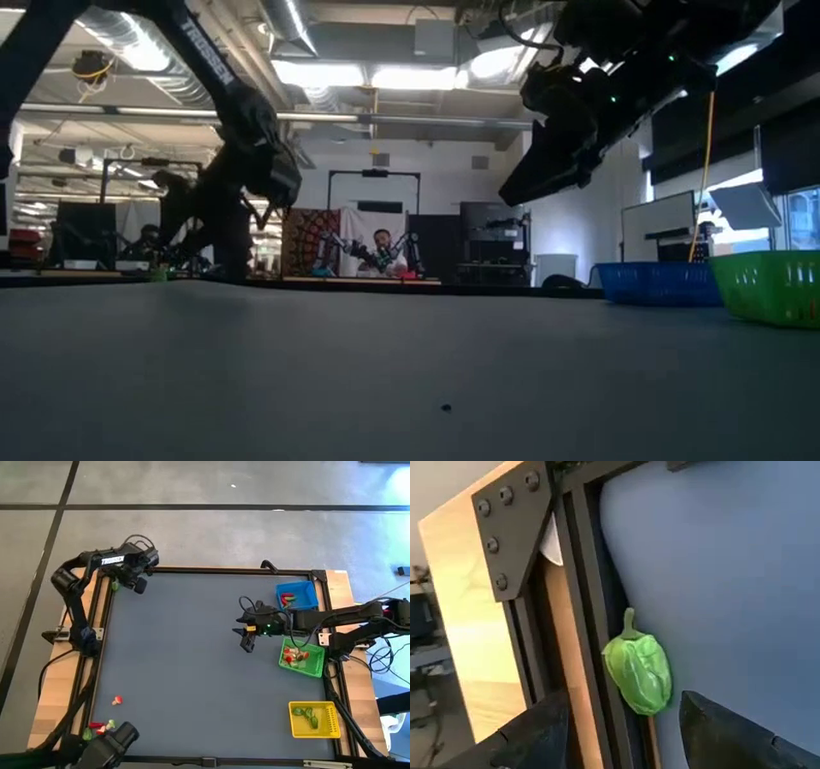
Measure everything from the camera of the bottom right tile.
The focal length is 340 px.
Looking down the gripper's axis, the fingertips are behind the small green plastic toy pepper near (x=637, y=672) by 2.9 centimetres.
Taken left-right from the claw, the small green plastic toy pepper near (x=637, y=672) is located 1.1 centimetres right.
